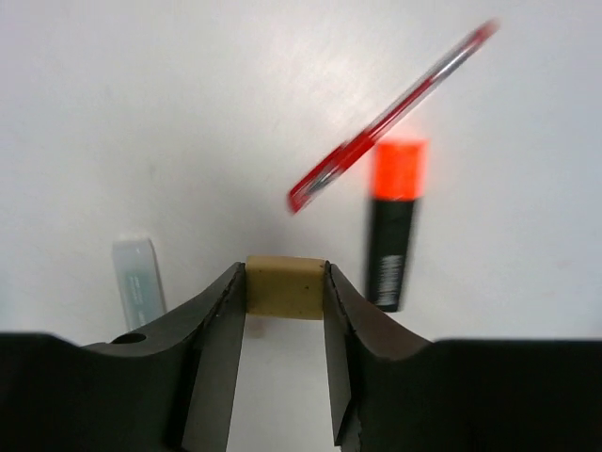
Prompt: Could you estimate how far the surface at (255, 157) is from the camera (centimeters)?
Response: Roughly 22.4 cm from the viewpoint.

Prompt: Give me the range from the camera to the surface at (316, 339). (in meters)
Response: 0.250 m from the camera.

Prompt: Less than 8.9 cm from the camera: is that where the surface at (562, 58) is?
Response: no

